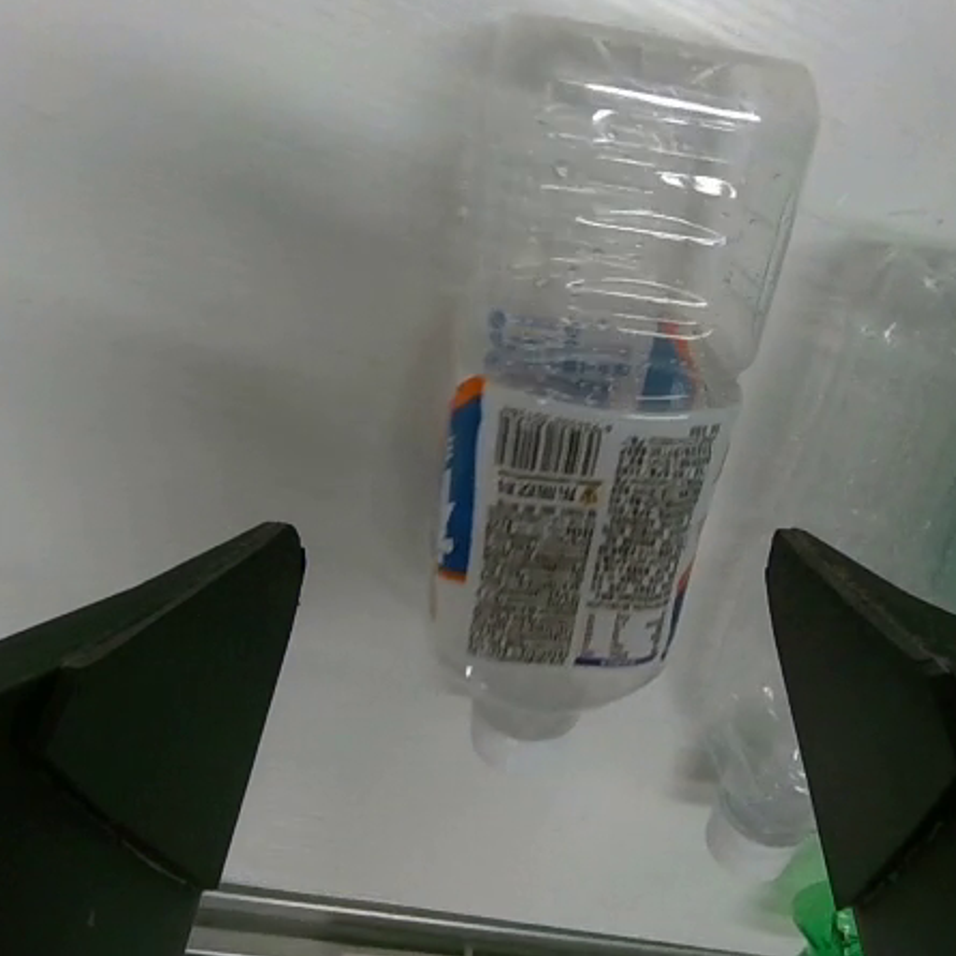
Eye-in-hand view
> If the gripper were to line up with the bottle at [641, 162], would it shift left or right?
My answer: right.
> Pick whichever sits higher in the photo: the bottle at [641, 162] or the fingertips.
The bottle at [641, 162] is higher in the photo.
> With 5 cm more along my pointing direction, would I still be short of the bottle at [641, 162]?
yep
